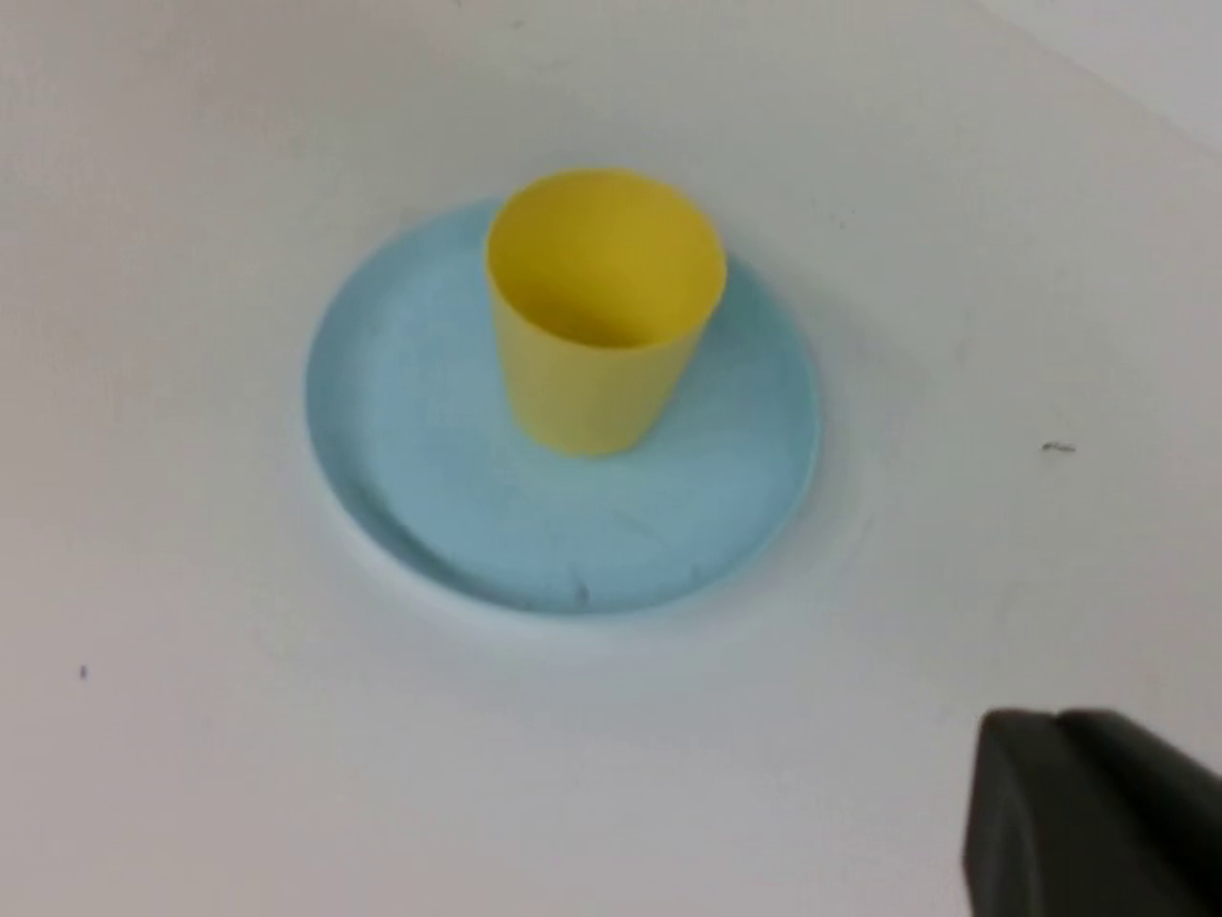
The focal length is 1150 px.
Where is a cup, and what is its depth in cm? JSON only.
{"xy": [604, 262], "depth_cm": 40.0}
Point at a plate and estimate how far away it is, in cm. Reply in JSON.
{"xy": [510, 524], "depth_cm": 40.3}
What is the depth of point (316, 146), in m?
0.476
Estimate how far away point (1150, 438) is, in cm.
44.0
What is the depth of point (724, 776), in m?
0.368
